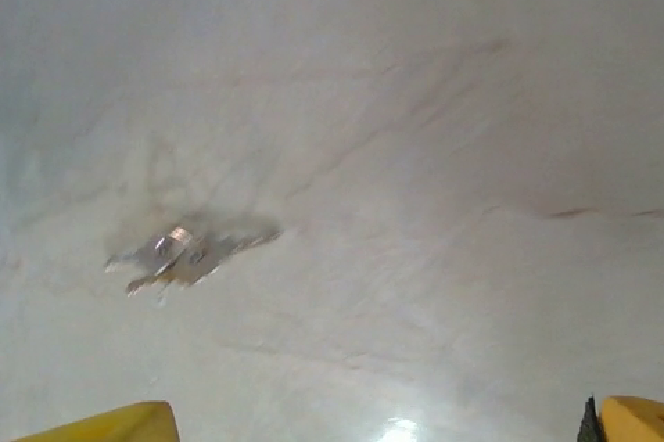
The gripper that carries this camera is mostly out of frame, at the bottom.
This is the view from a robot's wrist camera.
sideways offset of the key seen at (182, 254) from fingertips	7.9 cm to the left
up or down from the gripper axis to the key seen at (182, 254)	down
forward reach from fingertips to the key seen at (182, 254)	12.0 cm
